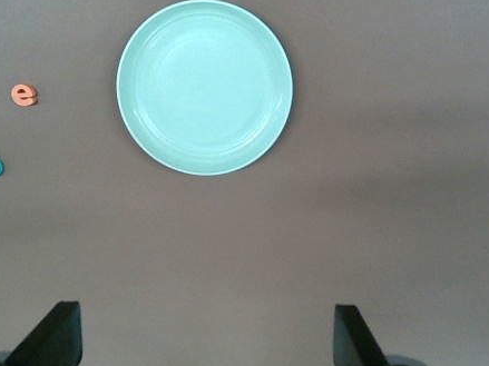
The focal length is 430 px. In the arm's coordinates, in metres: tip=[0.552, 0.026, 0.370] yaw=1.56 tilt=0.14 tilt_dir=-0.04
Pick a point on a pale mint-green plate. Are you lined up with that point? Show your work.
Pale mint-green plate: pixel (204, 80)
Where the gripper would land: (229, 129)
Offset right in the image ≈ -0.029 m
Offset up in the image ≈ 0.059 m
Image right, in the arm's axes = (cos(yaw), sin(yaw)) = (cos(1.56), sin(1.56)) = (0.011, 1.000)
Image up, in the arm's axes = (-sin(yaw), cos(yaw)) = (-1.000, 0.011)
Move = offset right × image right + offset up × image up = -0.029 × (0.011, 1.000) + 0.059 × (-1.000, 0.011) = (-0.059, -0.028) m
Target = tip + move = (0.552, 0.026) + (-0.059, -0.028) = (0.493, -0.002) m
Length of the move = √((-0.059)² + (-0.028)²) = 0.065 m
Lined up (within 0.02 m)? 0.065 ≥ 0.02, so no
